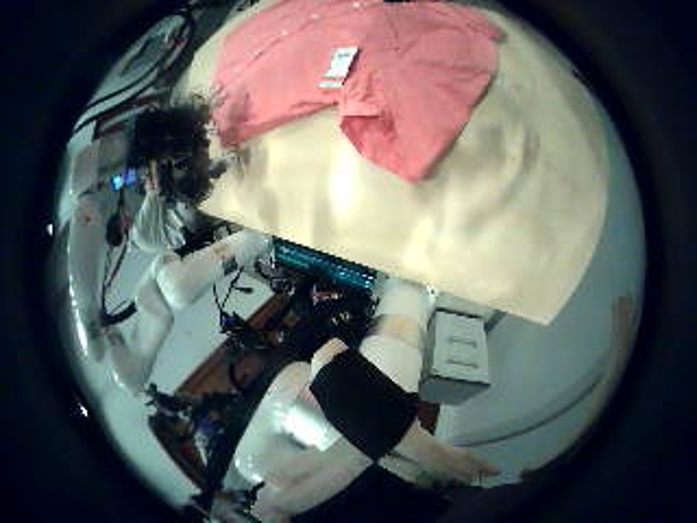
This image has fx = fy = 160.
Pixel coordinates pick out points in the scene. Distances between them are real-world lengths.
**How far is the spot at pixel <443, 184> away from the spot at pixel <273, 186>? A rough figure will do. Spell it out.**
thirty-two centimetres

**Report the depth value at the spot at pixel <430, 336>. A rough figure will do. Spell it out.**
one hundred three centimetres

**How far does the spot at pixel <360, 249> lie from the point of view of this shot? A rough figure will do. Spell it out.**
thirty centimetres

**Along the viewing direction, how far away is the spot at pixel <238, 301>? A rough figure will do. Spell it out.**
one hundred sixty centimetres

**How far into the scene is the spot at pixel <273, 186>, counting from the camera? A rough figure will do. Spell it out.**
thirty-two centimetres

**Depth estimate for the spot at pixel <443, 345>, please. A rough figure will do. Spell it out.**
eighty-four centimetres

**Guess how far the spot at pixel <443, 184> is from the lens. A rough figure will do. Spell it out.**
nineteen centimetres

